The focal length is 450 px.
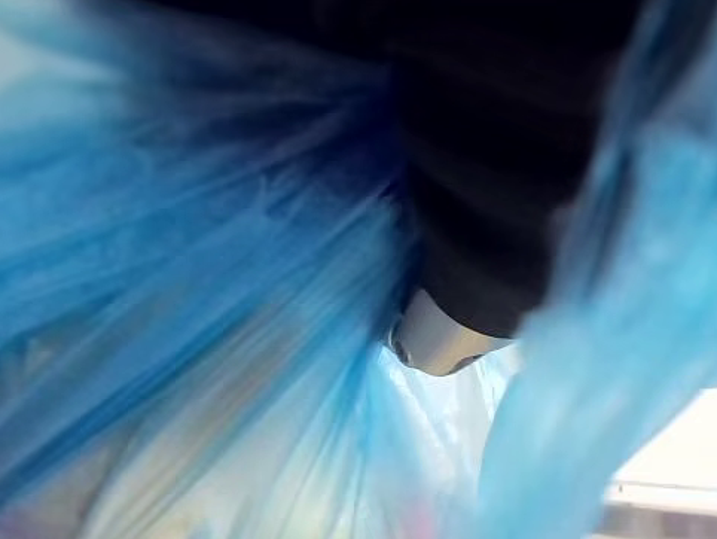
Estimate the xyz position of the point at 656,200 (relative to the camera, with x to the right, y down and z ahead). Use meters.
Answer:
(0.043, -0.010, 0.064)

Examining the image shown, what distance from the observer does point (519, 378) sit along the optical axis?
0.08 meters

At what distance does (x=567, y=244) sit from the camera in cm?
6.5

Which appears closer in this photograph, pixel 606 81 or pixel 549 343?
pixel 606 81

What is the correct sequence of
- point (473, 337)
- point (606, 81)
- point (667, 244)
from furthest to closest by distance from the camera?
point (473, 337) > point (667, 244) > point (606, 81)

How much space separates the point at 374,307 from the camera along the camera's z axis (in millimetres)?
104

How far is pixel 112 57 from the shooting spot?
0.236ft

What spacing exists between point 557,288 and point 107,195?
0.256ft

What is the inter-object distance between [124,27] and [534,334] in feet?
0.27

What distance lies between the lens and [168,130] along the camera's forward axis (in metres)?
0.08

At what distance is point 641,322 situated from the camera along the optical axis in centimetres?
7.3

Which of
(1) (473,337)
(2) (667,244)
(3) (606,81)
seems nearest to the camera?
(3) (606,81)

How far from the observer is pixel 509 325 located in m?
0.08

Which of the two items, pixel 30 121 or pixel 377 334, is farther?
pixel 377 334

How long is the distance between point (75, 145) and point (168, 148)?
0.01 m

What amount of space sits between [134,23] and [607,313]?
0.286 feet

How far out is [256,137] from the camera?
83mm

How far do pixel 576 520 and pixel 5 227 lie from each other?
0.389ft

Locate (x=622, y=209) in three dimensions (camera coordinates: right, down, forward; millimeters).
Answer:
(38, -9, 64)

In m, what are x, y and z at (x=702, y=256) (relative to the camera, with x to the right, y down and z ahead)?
(0.055, -0.002, 0.070)

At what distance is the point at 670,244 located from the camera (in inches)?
2.70

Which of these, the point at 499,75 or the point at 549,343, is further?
the point at 549,343
